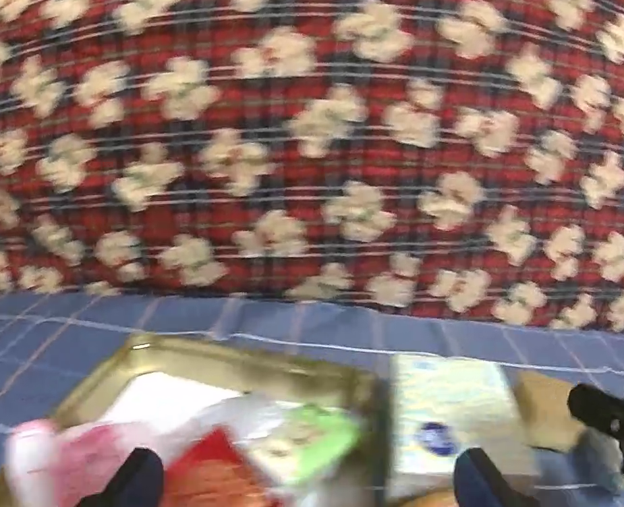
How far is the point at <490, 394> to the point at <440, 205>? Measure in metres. 0.255
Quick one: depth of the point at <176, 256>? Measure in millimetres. 475
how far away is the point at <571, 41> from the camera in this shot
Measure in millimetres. 394
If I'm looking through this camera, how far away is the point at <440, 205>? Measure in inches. 18.2
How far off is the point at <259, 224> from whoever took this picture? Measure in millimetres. 462
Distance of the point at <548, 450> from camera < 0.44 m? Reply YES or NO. YES
